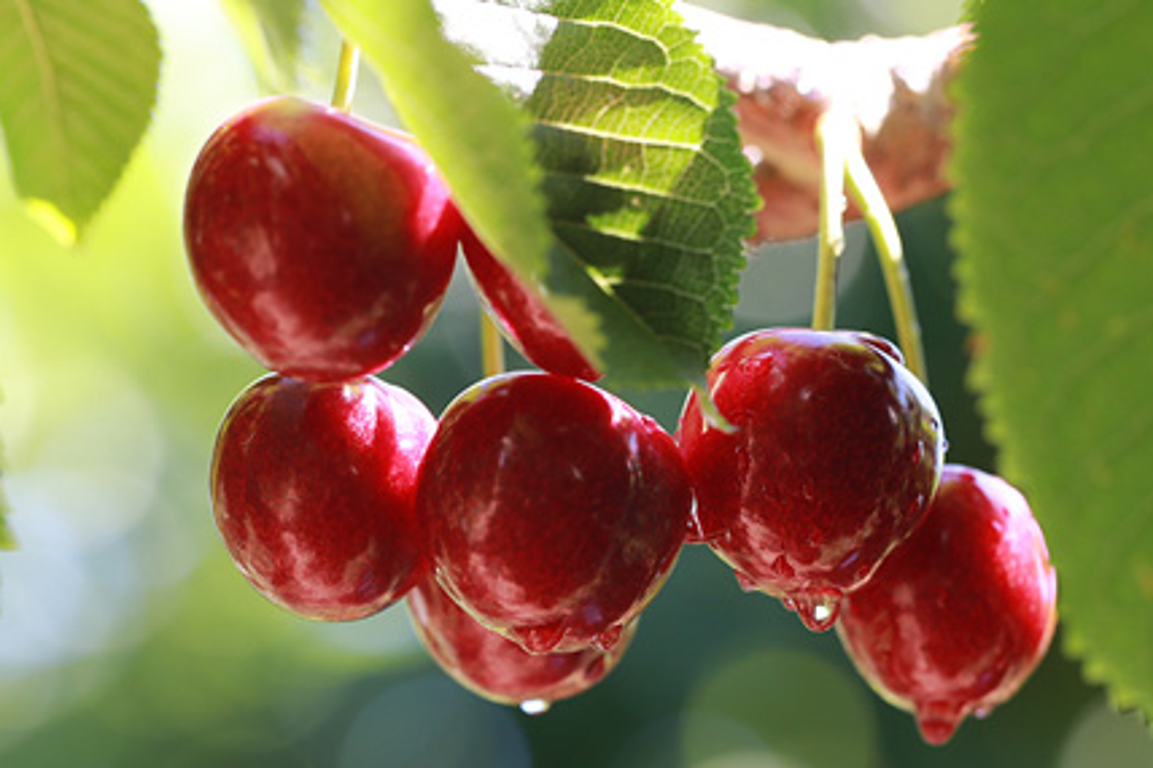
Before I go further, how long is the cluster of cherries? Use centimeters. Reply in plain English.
Approximately 7.7 centimeters.

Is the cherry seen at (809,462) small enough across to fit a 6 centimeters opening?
yes

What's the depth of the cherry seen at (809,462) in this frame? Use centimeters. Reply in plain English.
17.6 centimeters or so.

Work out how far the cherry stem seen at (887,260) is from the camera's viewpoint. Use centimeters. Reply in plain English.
Approximately 20.4 centimeters.

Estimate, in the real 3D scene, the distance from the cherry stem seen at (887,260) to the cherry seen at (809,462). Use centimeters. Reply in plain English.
Straight line: 3.5 centimeters.

